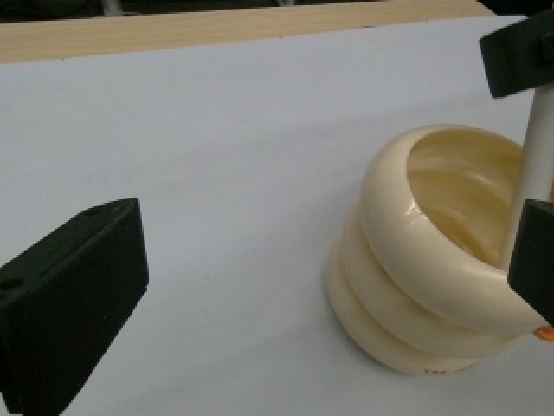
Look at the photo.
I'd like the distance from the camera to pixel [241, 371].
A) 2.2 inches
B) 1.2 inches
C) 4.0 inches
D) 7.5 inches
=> D
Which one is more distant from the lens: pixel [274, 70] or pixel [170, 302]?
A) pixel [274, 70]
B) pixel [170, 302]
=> A
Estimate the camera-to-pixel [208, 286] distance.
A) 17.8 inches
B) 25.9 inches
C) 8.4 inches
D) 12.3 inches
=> C
